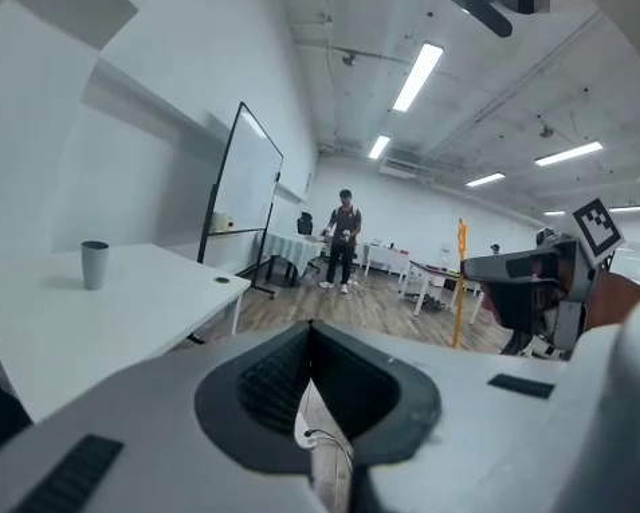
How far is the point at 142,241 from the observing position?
0.943m

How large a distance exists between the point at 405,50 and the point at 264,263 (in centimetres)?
370.5

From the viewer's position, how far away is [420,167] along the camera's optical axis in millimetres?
4583

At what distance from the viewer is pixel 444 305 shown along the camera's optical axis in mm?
3613

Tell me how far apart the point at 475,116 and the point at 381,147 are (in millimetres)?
1822

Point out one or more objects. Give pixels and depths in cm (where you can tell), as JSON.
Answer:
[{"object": "whiteboard", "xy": [248, 199], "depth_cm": 158.5}, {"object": "distant person", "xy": [341, 234]}, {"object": "cup", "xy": [94, 265]}]

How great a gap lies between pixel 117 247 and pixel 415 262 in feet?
12.498

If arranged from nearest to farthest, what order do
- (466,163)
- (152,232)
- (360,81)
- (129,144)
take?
(129,144) < (152,232) < (360,81) < (466,163)

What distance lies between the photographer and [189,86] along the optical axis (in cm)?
71.4

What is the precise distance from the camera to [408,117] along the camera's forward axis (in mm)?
3040

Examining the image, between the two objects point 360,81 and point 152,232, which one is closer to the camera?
point 152,232

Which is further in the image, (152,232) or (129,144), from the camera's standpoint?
(152,232)

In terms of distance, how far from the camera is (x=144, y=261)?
0.650m

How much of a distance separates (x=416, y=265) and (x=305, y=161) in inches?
115.04

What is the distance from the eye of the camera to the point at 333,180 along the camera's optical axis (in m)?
5.081

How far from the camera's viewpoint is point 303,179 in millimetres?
4213

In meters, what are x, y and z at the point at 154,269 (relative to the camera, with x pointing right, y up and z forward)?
(-0.617, -0.068, 0.632)

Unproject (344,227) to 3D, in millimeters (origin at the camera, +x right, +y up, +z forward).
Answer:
(383, 449, 3155)
